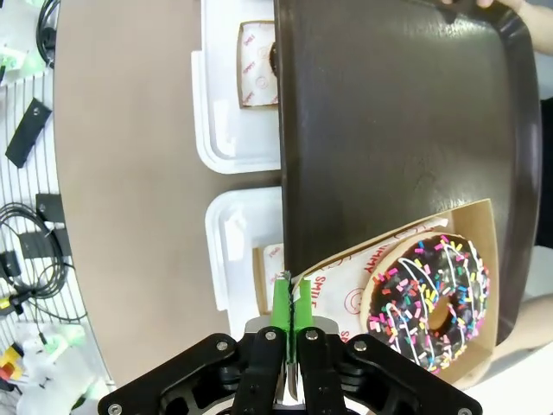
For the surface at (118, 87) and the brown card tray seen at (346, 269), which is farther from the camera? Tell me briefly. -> The surface at (118, 87), it's more distant.
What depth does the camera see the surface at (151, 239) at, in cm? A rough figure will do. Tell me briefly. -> Depth: 46 centimetres.
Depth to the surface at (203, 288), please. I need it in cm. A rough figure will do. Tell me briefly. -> I'd estimate 48 centimetres.
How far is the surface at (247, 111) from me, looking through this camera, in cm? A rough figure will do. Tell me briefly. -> Depth: 43 centimetres.
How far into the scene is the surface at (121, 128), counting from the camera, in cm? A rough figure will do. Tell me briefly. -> Roughly 42 centimetres.
